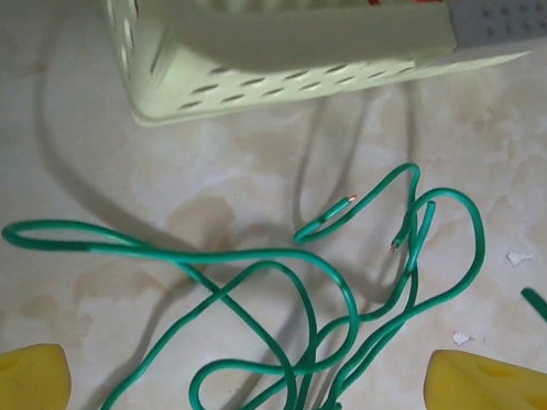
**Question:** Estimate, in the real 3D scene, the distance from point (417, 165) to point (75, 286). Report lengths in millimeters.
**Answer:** Approximately 148mm.

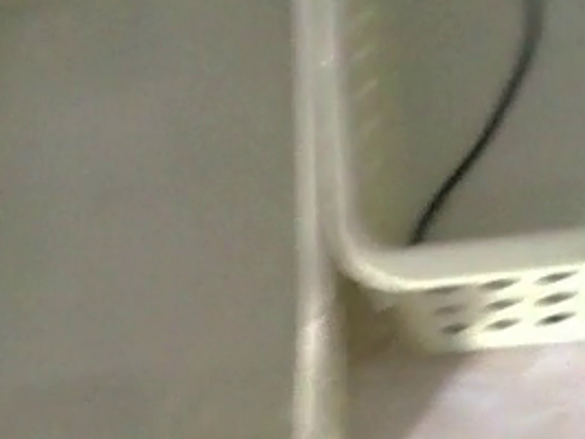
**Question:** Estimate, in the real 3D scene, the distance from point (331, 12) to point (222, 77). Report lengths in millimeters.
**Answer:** Approximately 116mm.

